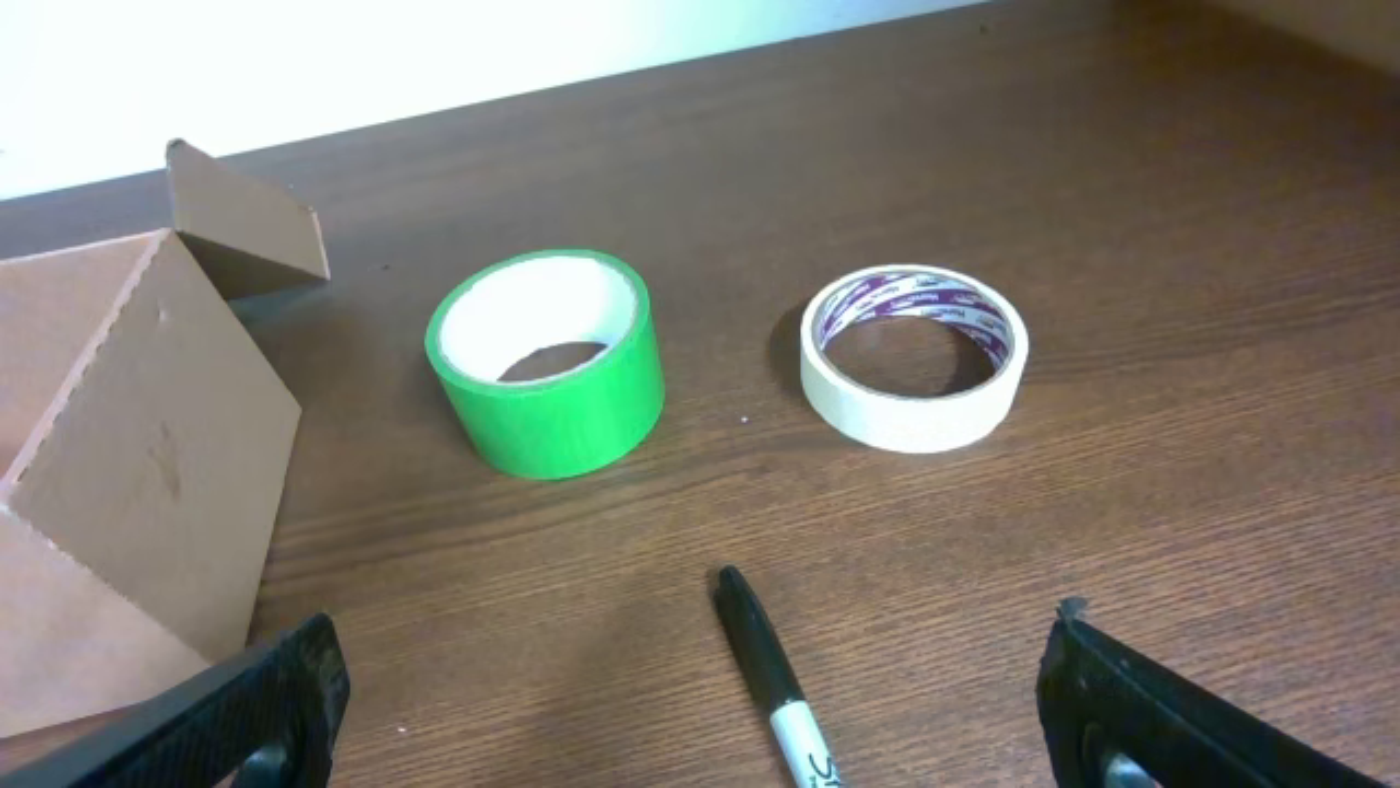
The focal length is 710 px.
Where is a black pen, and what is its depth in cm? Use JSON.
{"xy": [760, 657], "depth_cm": 21.6}
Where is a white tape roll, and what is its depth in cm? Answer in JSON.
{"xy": [915, 425], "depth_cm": 27.0}
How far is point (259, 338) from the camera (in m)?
0.375
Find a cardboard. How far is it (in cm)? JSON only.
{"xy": [147, 406], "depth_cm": 23.2}
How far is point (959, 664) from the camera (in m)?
0.219
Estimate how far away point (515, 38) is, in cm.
54.0
